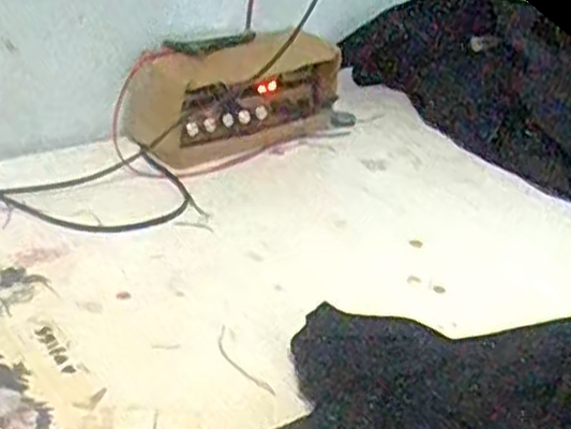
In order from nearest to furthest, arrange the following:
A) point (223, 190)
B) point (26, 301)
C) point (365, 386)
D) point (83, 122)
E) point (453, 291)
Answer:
point (365, 386) < point (26, 301) < point (453, 291) < point (223, 190) < point (83, 122)

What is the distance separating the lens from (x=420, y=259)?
580 mm

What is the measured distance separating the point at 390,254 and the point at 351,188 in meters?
0.096

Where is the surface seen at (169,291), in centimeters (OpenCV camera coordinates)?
(-7.5, 5.0, 52.4)

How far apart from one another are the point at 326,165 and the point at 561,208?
0.195 m

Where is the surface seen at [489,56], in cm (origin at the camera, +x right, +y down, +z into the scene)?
(18.5, -14.4, 74.9)

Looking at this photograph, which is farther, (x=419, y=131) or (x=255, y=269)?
(x=419, y=131)

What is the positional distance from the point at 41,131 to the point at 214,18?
186 millimetres

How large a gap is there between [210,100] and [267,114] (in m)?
0.070

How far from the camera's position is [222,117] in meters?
0.685

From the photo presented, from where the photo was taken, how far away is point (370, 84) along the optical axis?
2.839 feet

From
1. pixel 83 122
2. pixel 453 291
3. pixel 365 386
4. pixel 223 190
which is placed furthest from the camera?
pixel 83 122

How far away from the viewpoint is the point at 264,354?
0.478 m

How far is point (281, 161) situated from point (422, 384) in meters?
0.323

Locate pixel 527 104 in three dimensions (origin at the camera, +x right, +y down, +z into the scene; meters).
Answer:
(0.214, -0.097, 0.728)

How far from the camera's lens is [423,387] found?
408 millimetres

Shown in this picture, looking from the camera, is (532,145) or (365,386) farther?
(532,145)

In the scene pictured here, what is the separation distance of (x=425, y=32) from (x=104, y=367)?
1.596 feet

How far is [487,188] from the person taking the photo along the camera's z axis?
2.245 ft

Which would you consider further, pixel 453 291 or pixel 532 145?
pixel 532 145

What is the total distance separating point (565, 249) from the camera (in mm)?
609

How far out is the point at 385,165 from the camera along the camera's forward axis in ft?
2.300

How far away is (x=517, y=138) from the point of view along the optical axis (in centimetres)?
73.6
